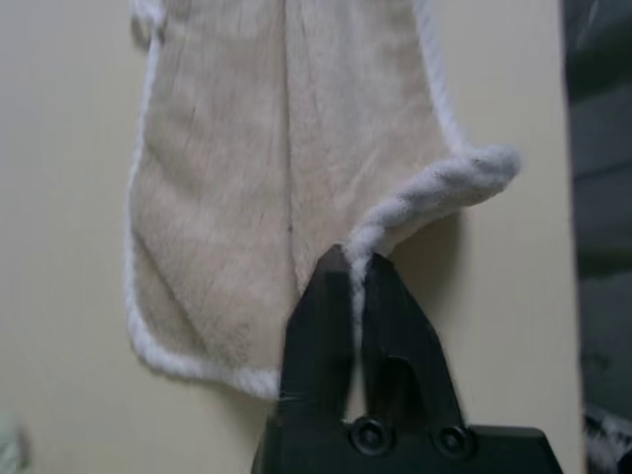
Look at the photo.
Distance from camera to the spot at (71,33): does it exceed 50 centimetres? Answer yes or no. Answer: No
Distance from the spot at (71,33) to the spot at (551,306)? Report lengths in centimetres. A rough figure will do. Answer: roughly 31 centimetres
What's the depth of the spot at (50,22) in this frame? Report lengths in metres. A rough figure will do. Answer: 0.25 metres or so.
